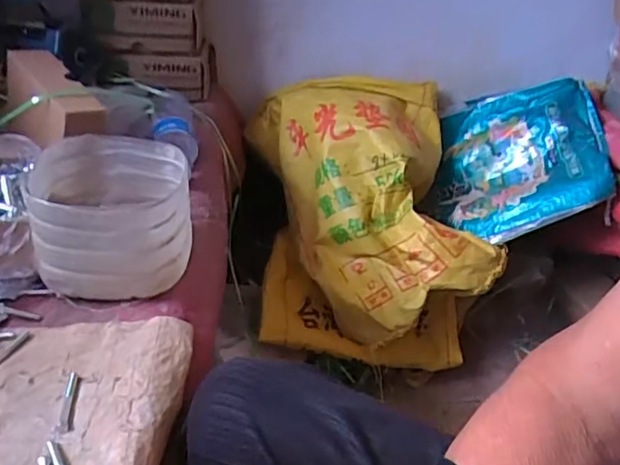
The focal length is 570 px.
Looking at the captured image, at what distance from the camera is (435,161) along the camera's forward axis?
3.596 ft

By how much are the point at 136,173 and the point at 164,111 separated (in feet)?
0.81

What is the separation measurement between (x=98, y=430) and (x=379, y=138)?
2.164 ft

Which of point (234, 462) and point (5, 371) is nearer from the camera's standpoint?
point (234, 462)

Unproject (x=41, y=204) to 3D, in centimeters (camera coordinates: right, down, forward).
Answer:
(-24.1, -2.5, 51.2)

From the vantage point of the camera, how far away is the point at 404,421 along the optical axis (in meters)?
0.47

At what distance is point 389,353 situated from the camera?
3.296ft

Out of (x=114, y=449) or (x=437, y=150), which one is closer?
(x=114, y=449)

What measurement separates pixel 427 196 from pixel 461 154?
109mm

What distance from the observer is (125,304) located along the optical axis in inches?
22.90

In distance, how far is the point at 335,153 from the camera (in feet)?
3.14

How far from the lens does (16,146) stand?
685mm

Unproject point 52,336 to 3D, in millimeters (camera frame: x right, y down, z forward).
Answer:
(-244, 99, 541)

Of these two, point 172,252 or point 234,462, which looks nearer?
point 234,462

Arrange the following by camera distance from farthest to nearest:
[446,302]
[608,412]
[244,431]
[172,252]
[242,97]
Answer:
1. [242,97]
2. [446,302]
3. [172,252]
4. [244,431]
5. [608,412]

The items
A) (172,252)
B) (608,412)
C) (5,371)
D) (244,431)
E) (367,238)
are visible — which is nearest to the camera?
(608,412)

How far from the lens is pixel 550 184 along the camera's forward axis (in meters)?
0.96

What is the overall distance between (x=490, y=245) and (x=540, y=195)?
123 mm

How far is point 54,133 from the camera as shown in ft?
2.28

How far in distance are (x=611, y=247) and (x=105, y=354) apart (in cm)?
87.2

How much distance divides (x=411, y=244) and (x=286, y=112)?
349 mm

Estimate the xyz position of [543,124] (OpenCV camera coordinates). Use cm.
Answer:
(41.9, -19.4, 102.0)

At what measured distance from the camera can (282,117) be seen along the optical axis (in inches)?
41.52
